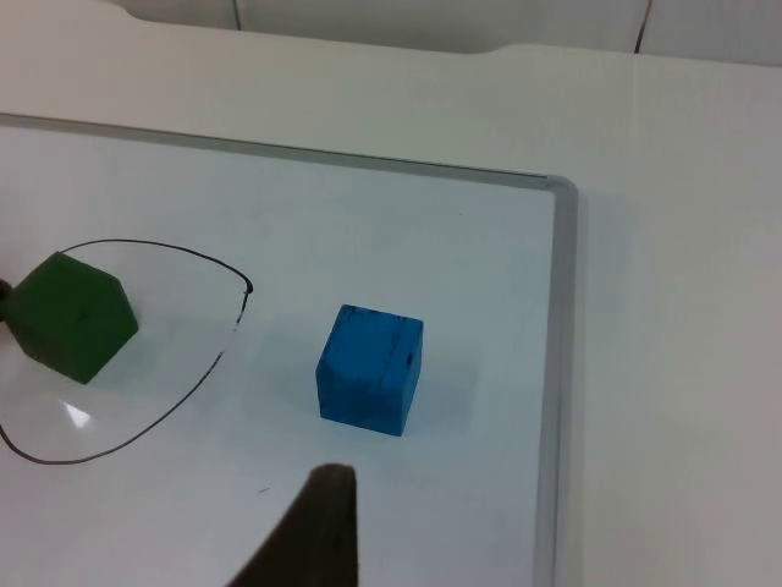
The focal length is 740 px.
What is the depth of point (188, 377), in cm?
45.0
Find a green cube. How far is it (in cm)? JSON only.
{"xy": [77, 313], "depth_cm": 41.8}
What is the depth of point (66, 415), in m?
0.435
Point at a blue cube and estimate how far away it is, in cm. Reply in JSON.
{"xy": [369, 371], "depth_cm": 39.2}
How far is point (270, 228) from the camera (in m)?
0.533
